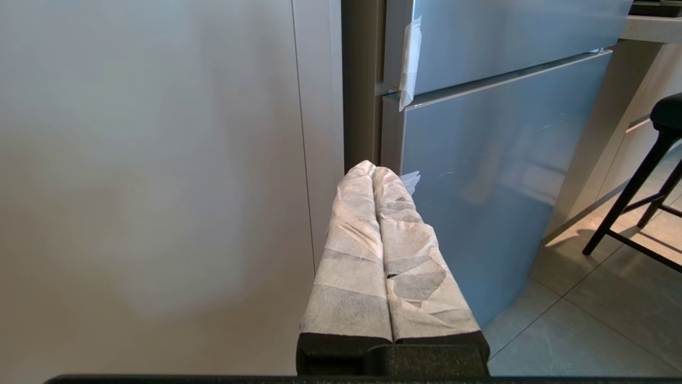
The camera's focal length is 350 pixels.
The range from the camera to the black stool @ <655, 160> is one hundred eleven centimetres.
The range from the camera to the spot at pixel <530, 260> is one hundred five centimetres.
The range from the camera to the spot at pixel <106, 78> is thirty-two centimetres.
The range from the camera to the spot at pixel <510, 293> is one hundred seven centimetres.
